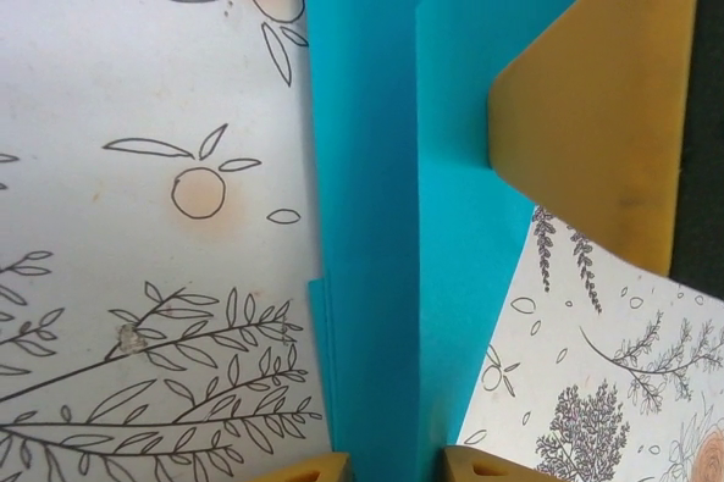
(1) How far is it from the fingertips to the paper at (161, 381)? Report lengths in m. Digits only.
Solution: 0.046
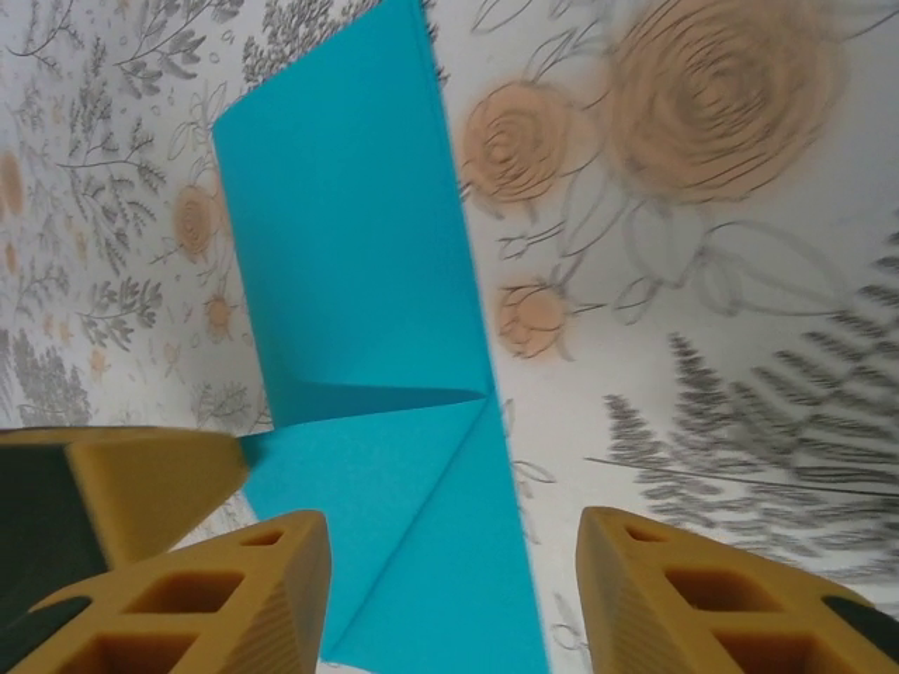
(2) How far is it from the fingertips to the blue paper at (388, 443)? Report lengths in m. Digits only.
Solution: 0.074
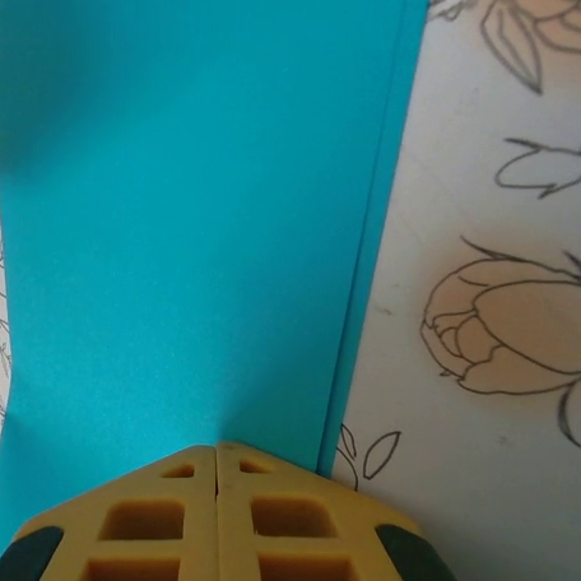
(3) How far is it from the fingertips to the blue paper at (187, 128)? Report lengths in m. Digits only.
Solution: 0.061
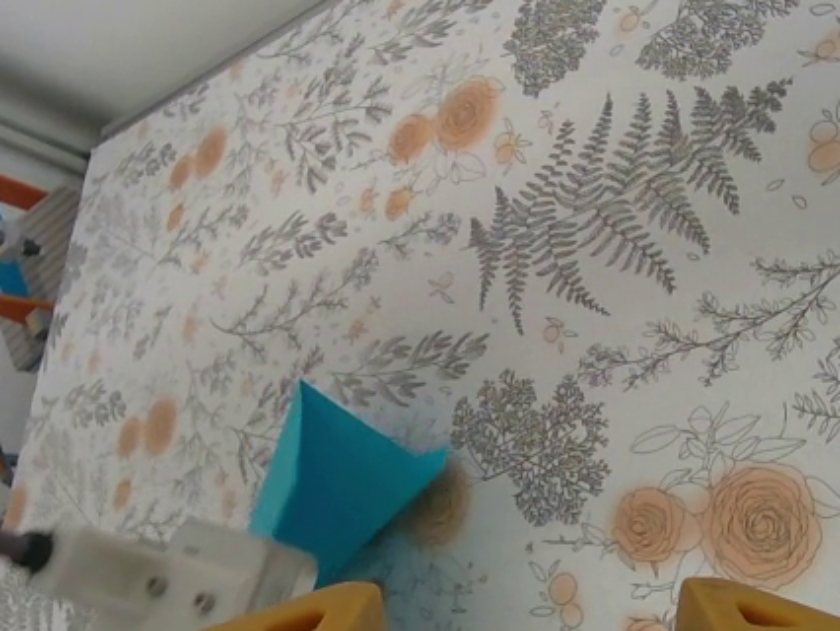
(4) How far is it from the fingertips to the blue paper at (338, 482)? Report lengths in m. Digits only.
Solution: 0.233
